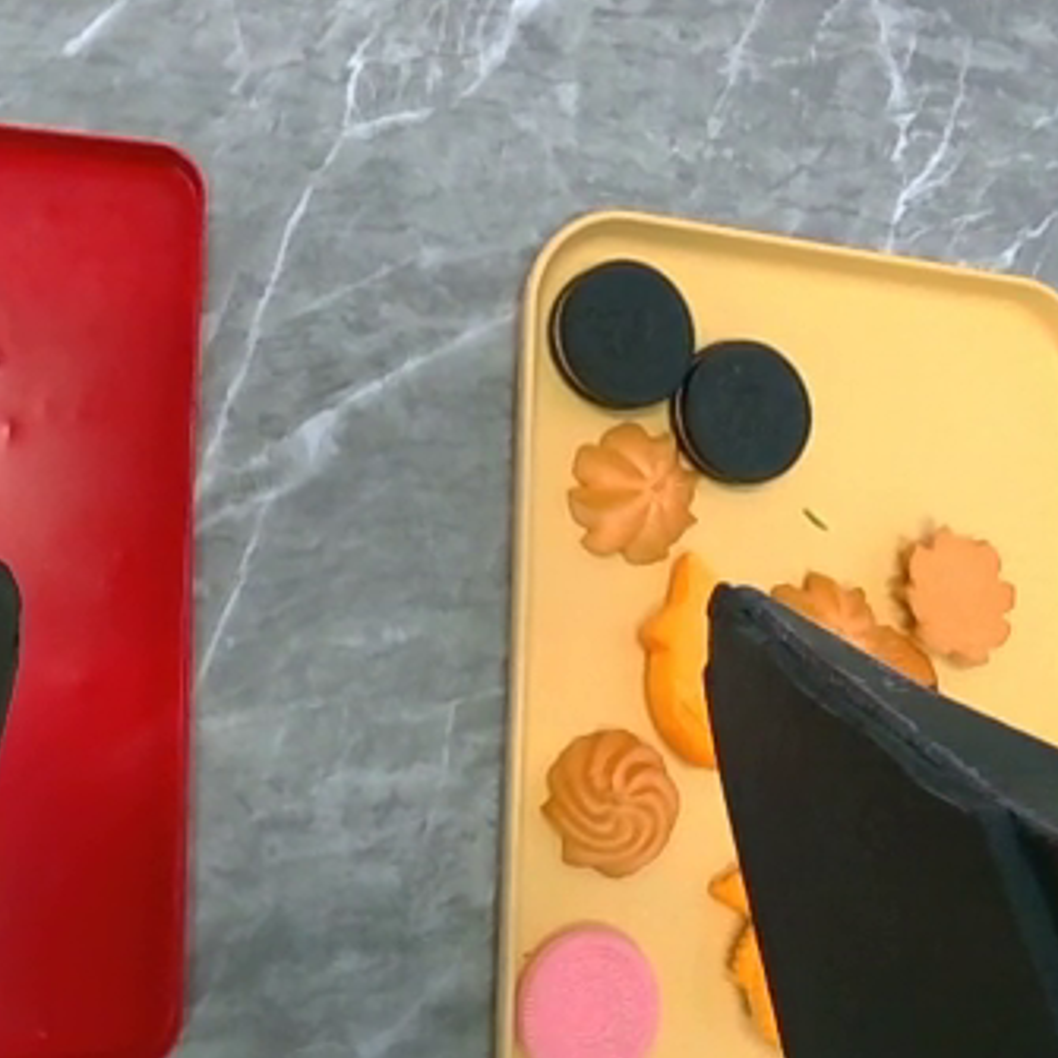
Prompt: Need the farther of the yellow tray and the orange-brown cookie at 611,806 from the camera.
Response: yellow tray

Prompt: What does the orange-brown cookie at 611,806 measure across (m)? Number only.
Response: 0.037

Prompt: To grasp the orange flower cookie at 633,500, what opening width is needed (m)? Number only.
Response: 0.039

